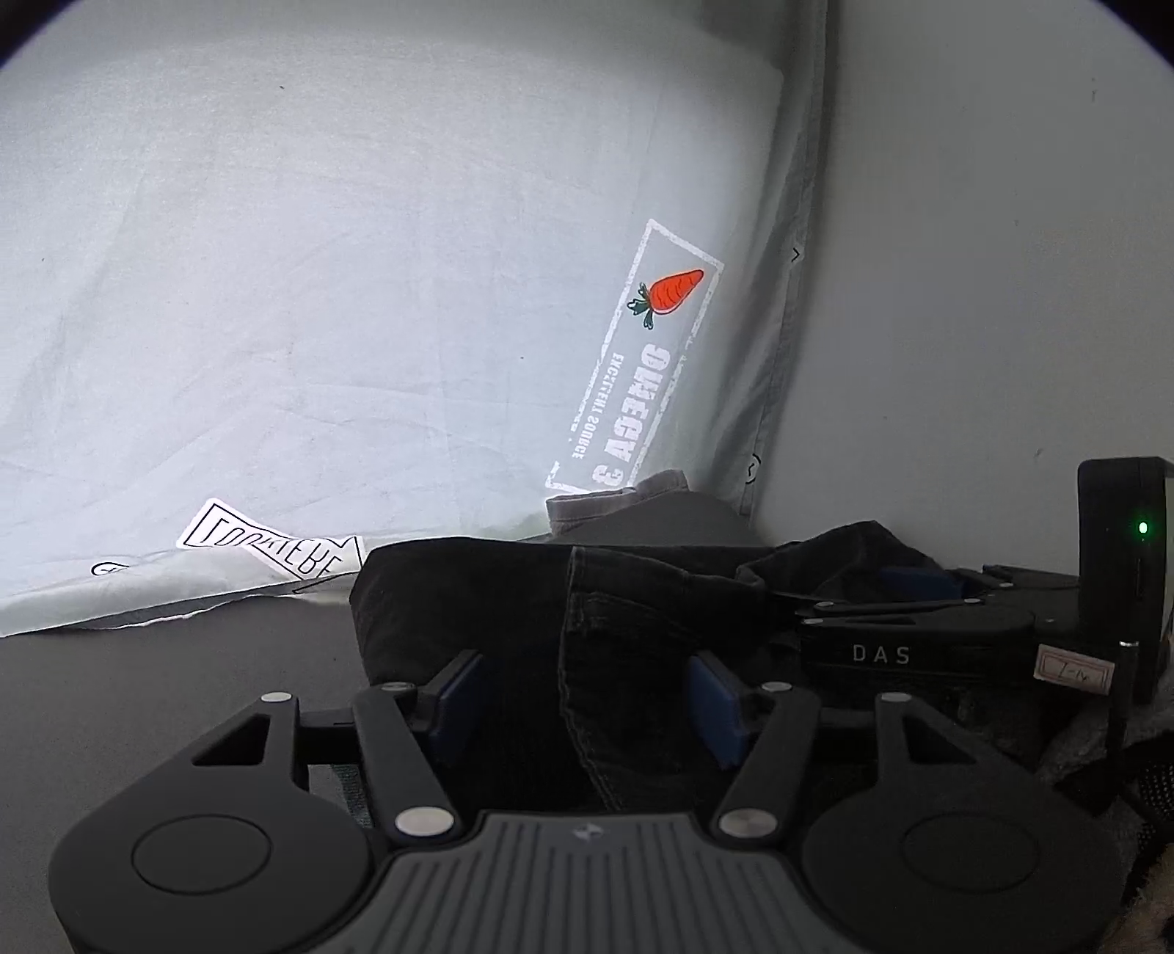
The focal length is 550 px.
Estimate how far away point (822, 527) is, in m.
0.372
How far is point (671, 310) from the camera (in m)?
0.366
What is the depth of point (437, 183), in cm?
23.1
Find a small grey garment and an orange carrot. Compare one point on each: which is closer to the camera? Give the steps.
Small grey garment: pixel (569, 511), depth ≈ 41.9 cm
Orange carrot: pixel (670, 289), depth ≈ 35.5 cm
Compare the depths: 35.5 < 41.9
Closer: orange carrot
